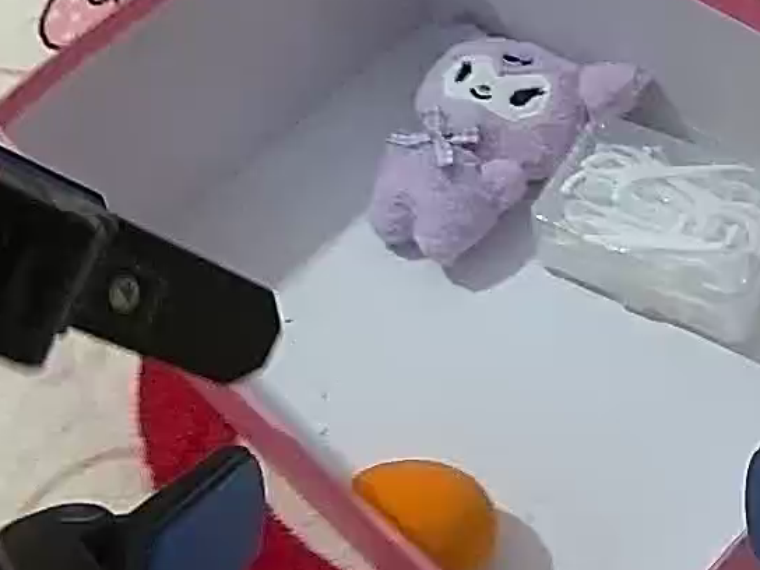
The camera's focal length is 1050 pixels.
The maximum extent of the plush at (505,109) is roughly 4.0 inches.
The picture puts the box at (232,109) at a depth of 17.0 inches.
